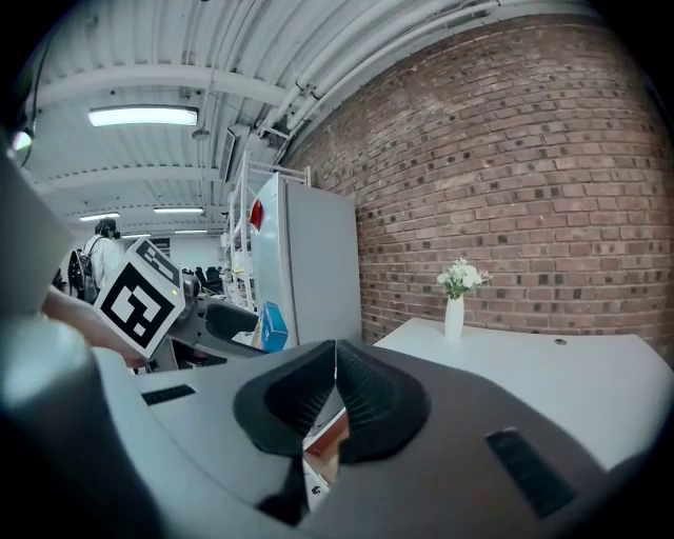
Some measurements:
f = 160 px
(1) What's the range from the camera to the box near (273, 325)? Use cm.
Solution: 17.2
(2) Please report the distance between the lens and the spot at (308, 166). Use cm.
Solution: 143.3
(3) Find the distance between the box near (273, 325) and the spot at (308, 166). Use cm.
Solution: 165.3
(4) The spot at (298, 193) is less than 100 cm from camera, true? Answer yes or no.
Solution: Yes.
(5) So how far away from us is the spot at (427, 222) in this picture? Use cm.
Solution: 77.1
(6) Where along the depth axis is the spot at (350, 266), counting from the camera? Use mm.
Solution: 1016
